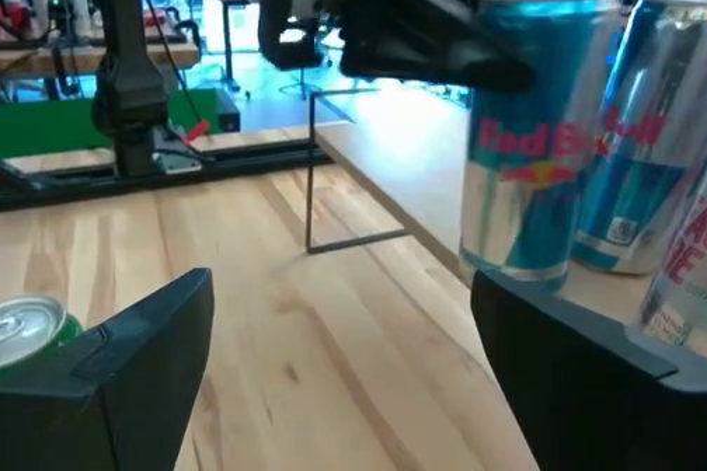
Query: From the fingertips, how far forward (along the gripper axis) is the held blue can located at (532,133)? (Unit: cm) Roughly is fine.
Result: 9 centimeters
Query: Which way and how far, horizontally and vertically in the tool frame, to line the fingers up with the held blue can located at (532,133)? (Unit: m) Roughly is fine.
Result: Right 0.08 meters, up 0.02 meters
